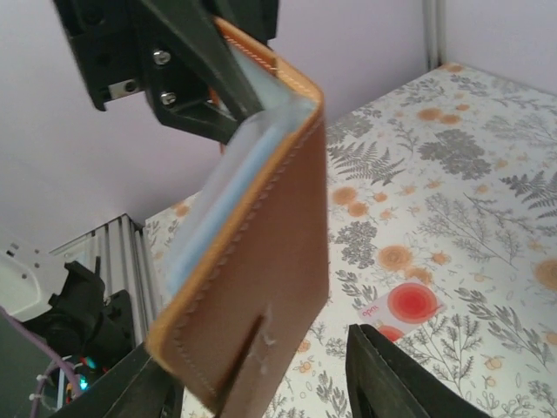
Q1. Depth reading at pixel (x=470, y=151)?
A1. About 58.6 cm.

Q2. Need depth of pixel (x=359, y=201) from the camera.
A2. About 58.0 cm.

Q3. Estimate the true distance between pixel (x=134, y=59) and pixel (x=470, y=151).
A3. About 55.0 cm.

Q4. What's the depth of pixel (x=344, y=346) in this frame?
A4. About 42.4 cm.

Q5. How far away from the viewer does pixel (x=437, y=23) sit?
A5. About 75.5 cm.

Q6. Which sits closer to the camera, pixel (x=134, y=59) or pixel (x=90, y=255), in this frame?
A6. Pixel (x=134, y=59).

Q7. Depth of pixel (x=540, y=97) from the viewer?
A7. About 62.6 cm.

